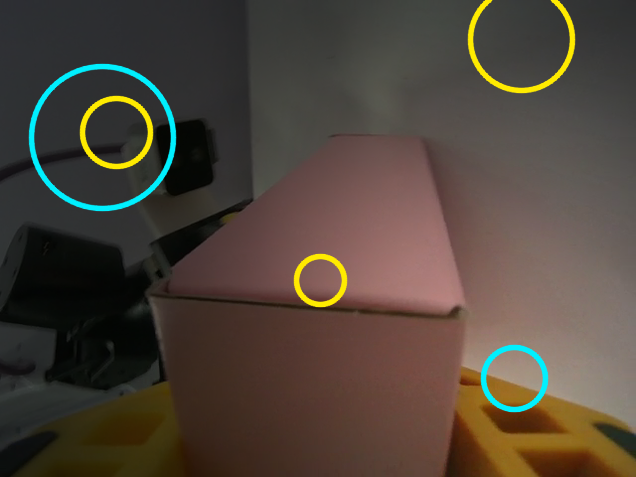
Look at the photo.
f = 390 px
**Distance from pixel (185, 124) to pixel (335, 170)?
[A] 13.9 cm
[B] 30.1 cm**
A

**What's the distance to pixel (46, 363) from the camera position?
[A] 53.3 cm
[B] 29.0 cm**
B

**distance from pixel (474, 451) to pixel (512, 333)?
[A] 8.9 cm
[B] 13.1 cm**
A

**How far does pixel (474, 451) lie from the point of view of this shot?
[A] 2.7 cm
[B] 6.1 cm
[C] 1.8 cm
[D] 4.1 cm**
B

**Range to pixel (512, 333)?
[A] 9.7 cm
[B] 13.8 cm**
B

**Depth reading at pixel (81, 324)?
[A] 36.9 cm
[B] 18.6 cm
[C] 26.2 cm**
C

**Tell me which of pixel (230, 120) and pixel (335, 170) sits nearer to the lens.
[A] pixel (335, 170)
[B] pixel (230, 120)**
A

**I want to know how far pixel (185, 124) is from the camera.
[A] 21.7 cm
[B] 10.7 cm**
A

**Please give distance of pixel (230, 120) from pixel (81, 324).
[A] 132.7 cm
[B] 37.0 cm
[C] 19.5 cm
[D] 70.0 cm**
B

